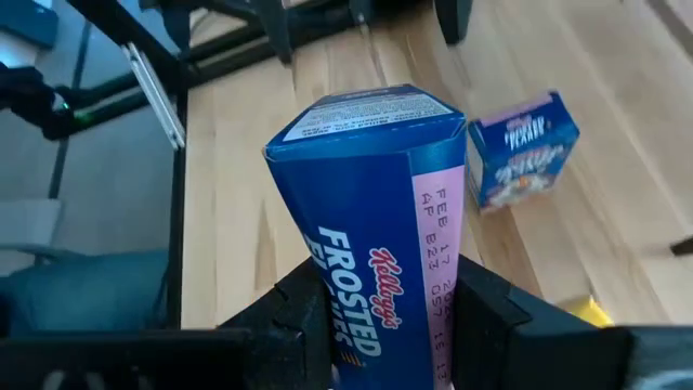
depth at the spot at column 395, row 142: 3 inches
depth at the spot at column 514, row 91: 16 inches
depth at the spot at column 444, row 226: 3 inches
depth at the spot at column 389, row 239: 3 inches
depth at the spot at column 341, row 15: 20 inches
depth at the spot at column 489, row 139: 11 inches
